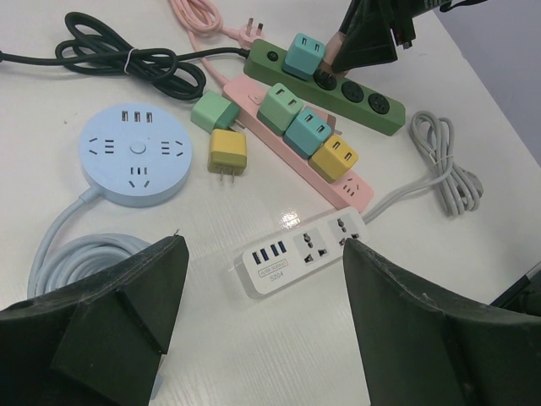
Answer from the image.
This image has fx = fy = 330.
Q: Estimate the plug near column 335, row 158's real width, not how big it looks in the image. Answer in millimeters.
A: 47 millimeters
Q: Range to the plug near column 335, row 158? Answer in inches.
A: 14.3 inches
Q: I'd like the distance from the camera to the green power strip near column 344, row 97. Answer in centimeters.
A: 46.3 centimeters
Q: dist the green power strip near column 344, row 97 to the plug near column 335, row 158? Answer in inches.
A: 5.7 inches
